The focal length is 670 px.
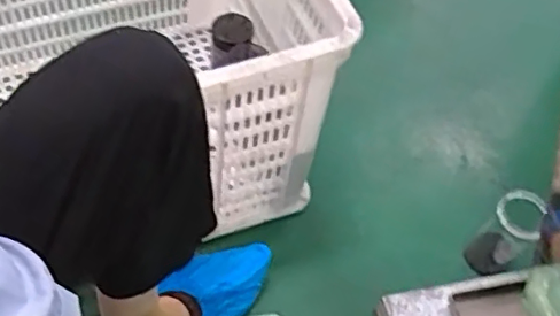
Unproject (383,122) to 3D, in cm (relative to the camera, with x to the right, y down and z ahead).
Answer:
(17.5, -6.1, 116.5)

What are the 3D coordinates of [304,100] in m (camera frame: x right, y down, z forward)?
(0.027, -0.065, 0.757)

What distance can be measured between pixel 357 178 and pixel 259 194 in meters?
0.202

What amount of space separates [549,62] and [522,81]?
0.046 meters

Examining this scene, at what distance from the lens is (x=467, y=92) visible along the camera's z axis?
1.134m

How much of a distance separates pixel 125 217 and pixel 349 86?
2.423ft

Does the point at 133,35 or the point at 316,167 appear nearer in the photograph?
the point at 133,35

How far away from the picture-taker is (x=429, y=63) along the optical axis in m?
1.189

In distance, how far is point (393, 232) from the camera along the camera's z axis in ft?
3.185

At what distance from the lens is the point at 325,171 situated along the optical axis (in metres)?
1.069

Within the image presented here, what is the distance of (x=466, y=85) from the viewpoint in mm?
1143

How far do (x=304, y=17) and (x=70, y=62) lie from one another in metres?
0.376

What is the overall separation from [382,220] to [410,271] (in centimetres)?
9.1

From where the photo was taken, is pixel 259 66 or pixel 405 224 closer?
pixel 259 66

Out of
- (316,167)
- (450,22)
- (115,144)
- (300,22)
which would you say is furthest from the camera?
(450,22)

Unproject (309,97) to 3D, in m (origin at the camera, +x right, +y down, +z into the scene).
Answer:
(0.032, -0.068, 0.757)

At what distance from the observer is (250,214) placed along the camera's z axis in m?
0.955

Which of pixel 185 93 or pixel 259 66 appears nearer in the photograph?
pixel 185 93

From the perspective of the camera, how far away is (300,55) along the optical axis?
68.0 centimetres

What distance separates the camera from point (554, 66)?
1.080 meters

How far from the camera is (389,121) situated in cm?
116.1

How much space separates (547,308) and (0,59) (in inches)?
33.04

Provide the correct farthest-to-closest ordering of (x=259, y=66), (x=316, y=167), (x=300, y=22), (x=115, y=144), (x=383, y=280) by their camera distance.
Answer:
1. (x=316, y=167)
2. (x=383, y=280)
3. (x=300, y=22)
4. (x=259, y=66)
5. (x=115, y=144)
